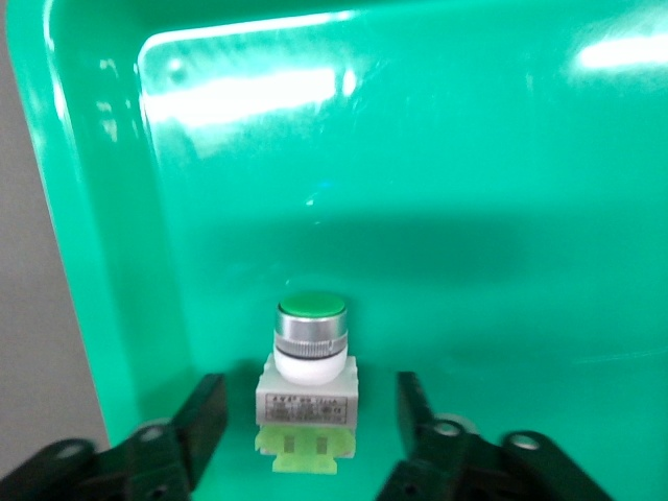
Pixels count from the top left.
- distance camera to the green tray at (492, 188) (m): 0.155
- est. distance the green tray at (492, 188) to the green-faced white button at (308, 384) (m): 0.102
- depth at the green-faced white button at (308, 384) (m): 0.148
